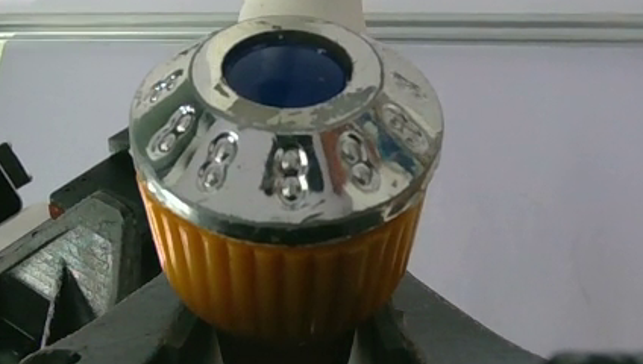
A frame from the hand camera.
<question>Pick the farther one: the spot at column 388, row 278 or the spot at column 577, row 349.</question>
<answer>The spot at column 577, row 349 is further away.</answer>
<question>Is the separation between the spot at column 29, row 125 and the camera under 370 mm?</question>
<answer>no</answer>
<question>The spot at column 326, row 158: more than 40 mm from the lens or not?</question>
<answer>yes</answer>
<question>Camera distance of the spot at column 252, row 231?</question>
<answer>It's 80 mm away.</answer>
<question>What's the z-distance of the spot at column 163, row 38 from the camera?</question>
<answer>Roughly 903 mm.</answer>
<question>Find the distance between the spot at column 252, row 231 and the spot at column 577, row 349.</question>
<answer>732 mm</answer>
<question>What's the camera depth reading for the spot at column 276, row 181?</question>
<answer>I'd say 80 mm.</answer>
